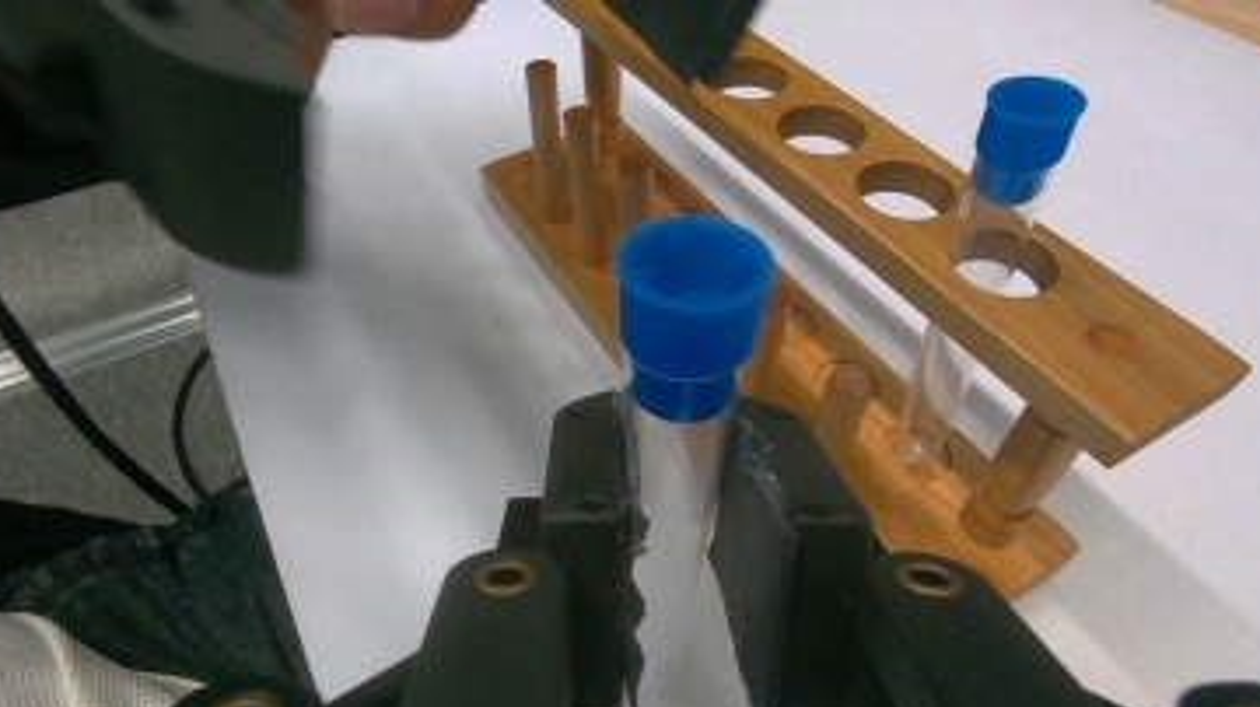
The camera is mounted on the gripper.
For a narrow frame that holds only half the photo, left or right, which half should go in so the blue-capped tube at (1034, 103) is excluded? Left.
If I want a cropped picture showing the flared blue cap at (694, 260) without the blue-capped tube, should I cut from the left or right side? Right.
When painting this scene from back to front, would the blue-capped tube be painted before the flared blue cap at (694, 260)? Yes.
